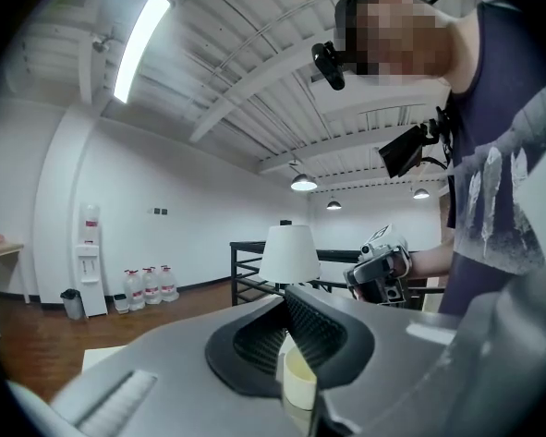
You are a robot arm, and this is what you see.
Determine the distance from point x=172, y=120 to point x=233, y=186. Use m. Number only.
Answer:
1.83
Determine the distance from point x=378, y=126 to point x=188, y=171. Use m. Number only.
Answer:
3.57
Determine the distance from point x=238, y=151 to point x=309, y=153. Use m. Number only.
Answer:
1.69
Compute the depth of point x=309, y=153 in camera coordinates. Use m. Number only.
Answer:
2.79
